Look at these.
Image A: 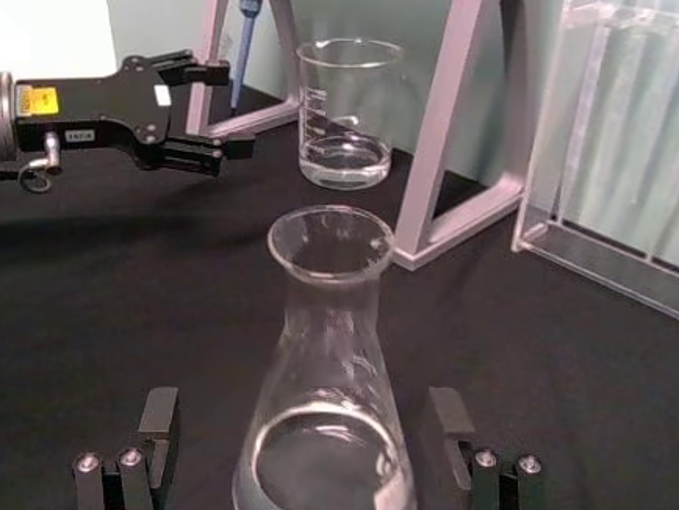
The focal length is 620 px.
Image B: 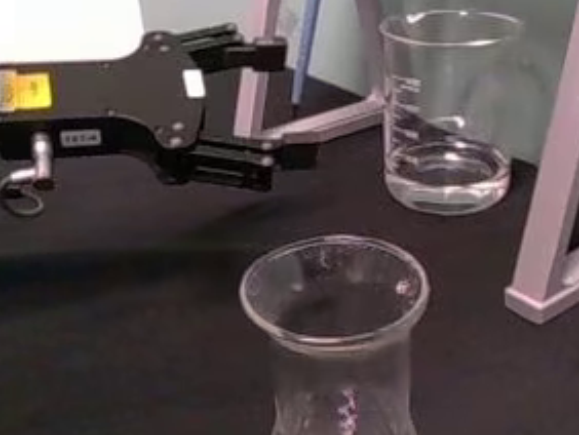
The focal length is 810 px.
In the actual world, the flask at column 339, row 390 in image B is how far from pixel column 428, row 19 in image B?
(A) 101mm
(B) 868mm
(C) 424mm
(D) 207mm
C
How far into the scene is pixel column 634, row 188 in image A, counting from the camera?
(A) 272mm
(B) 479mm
B
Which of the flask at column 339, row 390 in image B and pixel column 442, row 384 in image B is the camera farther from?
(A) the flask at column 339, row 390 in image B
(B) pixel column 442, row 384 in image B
B
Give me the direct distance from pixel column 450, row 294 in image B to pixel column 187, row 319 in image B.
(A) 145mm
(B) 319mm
A
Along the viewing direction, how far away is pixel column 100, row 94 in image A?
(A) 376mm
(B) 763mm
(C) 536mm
A
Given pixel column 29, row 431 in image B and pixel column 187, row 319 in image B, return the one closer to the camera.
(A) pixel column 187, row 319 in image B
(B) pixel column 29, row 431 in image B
B
